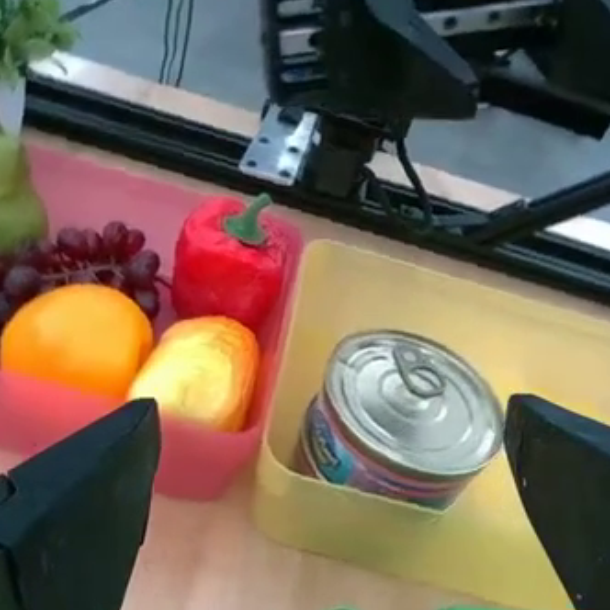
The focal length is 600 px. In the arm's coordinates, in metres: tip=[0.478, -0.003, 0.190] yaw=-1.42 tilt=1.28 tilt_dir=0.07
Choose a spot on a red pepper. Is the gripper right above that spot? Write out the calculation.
Red pepper: pixel (234, 261)
Going straight down, the gripper lands: below the image
Error right in the image ~ -0.009 m
Error up in the image ~ 0.212 m
Image right, in the arm's axes = (cos(yaw), sin(yaw)) = (cos(-1.42), sin(-1.42)) = (0.150, -0.989)
Image up, in the arm's axes = (-sin(yaw), cos(yaw)) = (0.989, 0.150)
Move = error right * image right + error up * image up = -0.009 * (0.150, -0.989) + 0.212 * (0.989, 0.150) = (0.208, 0.041) m
New position = tip + move = (0.478, -0.003) + (0.208, 0.041) = (0.686, 0.038) m
Distance to move = sqrt(0.208**2 + 0.041**2) = 0.212 m
Lined up (within 0.02 m)? 0.212 >= 0.02, so no
